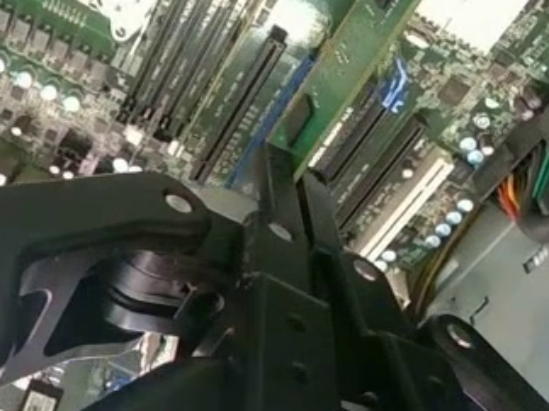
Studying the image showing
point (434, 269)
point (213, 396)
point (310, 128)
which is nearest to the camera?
point (213, 396)

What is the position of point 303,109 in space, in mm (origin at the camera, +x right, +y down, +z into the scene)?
(8, -26, 182)

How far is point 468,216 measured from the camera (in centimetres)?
37.0

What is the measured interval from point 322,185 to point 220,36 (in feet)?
0.589

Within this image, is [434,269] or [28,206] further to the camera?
[434,269]

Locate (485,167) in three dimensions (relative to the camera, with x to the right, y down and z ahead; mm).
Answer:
(106, -19, 347)

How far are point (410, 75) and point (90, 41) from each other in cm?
15.7

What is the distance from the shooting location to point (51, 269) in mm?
92

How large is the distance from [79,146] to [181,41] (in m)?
0.086

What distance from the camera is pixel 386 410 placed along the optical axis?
97 millimetres

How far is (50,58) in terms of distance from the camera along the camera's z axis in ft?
1.097

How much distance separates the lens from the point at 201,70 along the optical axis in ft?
1.095

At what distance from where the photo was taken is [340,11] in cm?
31.5

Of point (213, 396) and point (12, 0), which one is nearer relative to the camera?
point (213, 396)

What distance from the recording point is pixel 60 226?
0.311 ft

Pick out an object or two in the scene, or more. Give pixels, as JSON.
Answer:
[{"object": "ram", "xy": [374, 34]}]

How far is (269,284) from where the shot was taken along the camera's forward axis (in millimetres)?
103

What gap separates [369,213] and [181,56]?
132 millimetres
